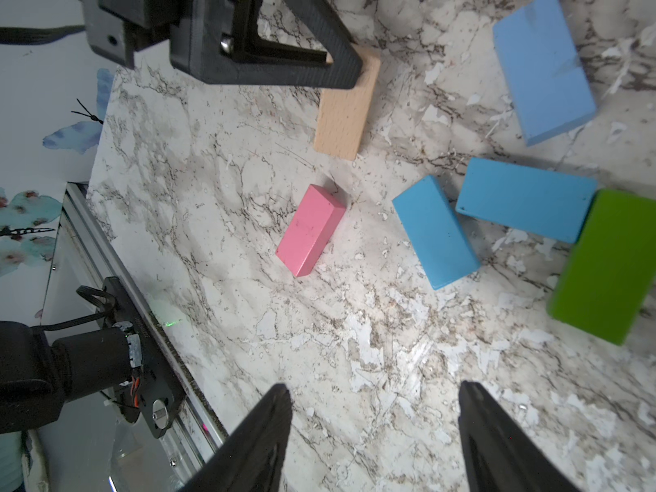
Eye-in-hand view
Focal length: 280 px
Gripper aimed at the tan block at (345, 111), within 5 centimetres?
No

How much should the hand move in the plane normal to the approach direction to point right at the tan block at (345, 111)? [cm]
1.5 centimetres left; 8.1 centimetres up

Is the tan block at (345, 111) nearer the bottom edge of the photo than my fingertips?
No

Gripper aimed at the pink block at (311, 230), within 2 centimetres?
No

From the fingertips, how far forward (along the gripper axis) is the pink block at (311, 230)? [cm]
12.1 centimetres

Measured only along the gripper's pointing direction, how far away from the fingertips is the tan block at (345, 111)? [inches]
4.4 inches

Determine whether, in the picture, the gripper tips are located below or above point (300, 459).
Above

